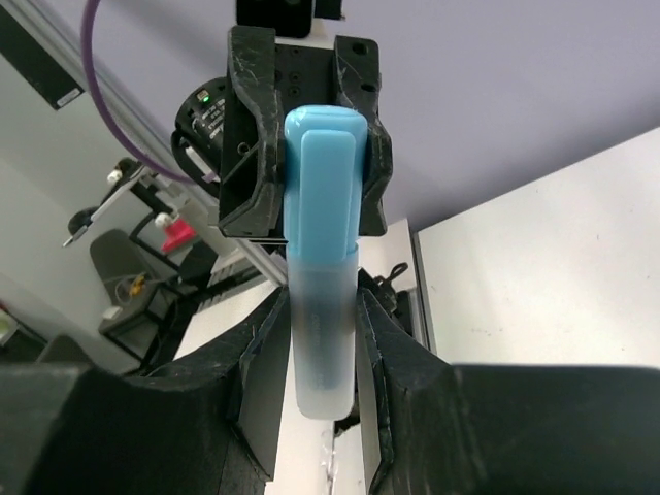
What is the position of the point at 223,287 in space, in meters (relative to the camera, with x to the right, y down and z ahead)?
(-0.312, 0.115, 1.090)

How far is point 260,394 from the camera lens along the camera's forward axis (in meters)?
0.093

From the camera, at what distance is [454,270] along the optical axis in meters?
0.645

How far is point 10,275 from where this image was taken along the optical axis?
2.268 metres

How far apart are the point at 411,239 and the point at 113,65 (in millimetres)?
588

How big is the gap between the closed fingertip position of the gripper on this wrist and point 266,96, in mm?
83

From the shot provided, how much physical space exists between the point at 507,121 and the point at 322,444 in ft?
1.918

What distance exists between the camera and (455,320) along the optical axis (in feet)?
1.885

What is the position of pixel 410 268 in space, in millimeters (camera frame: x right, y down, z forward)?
(123, 41, 691)

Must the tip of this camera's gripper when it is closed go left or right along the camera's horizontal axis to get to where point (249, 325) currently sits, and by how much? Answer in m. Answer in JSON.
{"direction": "left", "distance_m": 0.017}

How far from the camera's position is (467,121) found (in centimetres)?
68.1

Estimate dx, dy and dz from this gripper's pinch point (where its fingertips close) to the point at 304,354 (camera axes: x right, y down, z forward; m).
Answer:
(-0.007, 0.022, 0.003)

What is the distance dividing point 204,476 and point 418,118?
68.6cm

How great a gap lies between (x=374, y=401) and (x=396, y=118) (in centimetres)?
66.3

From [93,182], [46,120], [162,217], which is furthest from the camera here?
[93,182]

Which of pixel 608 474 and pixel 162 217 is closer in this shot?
pixel 608 474

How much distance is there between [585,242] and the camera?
54.4cm

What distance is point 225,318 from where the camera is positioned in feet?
3.042

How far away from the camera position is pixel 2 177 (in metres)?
2.325

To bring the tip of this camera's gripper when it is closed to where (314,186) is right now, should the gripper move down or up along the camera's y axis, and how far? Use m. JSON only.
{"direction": "up", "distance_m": 0.037}

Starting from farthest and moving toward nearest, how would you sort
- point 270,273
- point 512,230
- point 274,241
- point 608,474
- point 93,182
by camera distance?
point 93,182, point 270,273, point 512,230, point 274,241, point 608,474

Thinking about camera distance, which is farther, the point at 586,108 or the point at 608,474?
the point at 586,108

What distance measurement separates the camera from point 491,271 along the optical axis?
0.601 m

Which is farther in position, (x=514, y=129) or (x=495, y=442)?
(x=514, y=129)

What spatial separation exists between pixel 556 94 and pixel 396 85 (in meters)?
0.258

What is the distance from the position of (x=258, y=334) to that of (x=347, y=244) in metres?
0.047

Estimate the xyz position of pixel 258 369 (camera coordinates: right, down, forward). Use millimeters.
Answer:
(-18, 28, 90)
